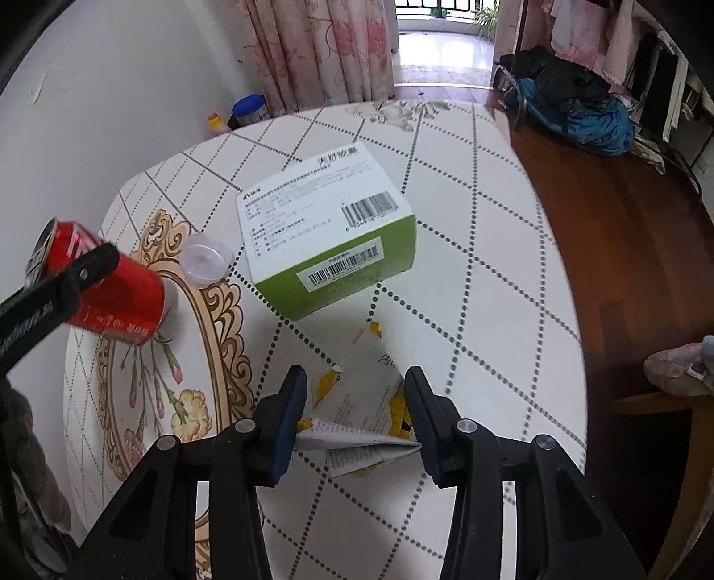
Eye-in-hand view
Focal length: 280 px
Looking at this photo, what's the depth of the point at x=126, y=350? about 19.3 cm
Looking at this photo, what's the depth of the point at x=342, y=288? about 16.0 cm
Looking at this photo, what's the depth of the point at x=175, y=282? about 20.7 cm
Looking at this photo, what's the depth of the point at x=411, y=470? about 13.5 cm
